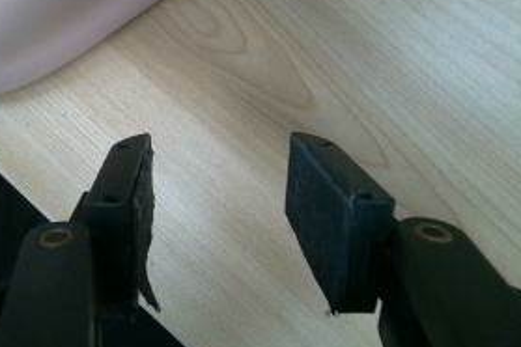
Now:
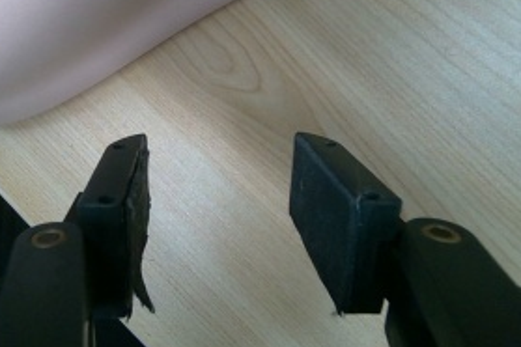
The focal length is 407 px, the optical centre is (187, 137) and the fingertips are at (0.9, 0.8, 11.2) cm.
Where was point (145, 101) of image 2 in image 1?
[135, 67]
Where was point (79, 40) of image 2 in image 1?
[68, 5]
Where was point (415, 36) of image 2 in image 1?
out of view
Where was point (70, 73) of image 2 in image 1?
[61, 35]
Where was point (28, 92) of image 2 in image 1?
[21, 55]
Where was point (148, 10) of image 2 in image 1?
out of view
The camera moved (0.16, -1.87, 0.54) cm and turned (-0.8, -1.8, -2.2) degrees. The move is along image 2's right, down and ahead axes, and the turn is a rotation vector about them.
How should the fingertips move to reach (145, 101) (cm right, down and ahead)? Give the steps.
Match in image 1: (135, 67)
Lens distortion: small
With the camera's turn undone = (135, 67) rotated by (0.8, 1.8, 2.2) degrees = (151, 60)
Parallax in y = 60 − 101 = -41 px
Pixels from centre = 60 − 137 = -77 px
Depth = (focal length × move down − pixels from centre × move ahead) / parallax = (407 × (-1.87) − (-77) × 0.54) / (-41) = (-761.09 − (-41.58)) / (-41) = -719.51 / (-41) = 17.5 cm
Right of the camera = (x − centre x) × depth / focal length = (145 − 187) × 17.5 / 407 = -1.8 cm
Down from the camera = (y − centre y) × depth / focal length = (101 − 137) × 17.5 / 407 = -1.5 cm
From the fingertips = (right, down, depth) − fingertips = (-1.8, -1.5, 17.5) − (0.9, 0.8, 11.2) = (-2.7, -2.3, 6.3) cm
If I closed now, would that point be between the fingertips? no
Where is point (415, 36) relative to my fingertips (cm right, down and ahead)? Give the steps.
Match in image 1: out of view, so can't triangulate
Estimated depth ≈ 15.2 cm
Right of the camera = (x − centre x) × depth / focal length = (415 − 187) × 15.2 / 407 = 8.5 cm
Down from the camera = (y − centre y) × depth / focal length = (36 − 137) × 15.2 / 407 = -3.8 cm
From the fingertips = (right, down, depth) − fingertips = (8.5, -3.8, 15.2) − (0.9, 0.8, 11.2) = (7.6, -4.6, 4.0) cm
If I closed now, would that point be between the fingertips? no
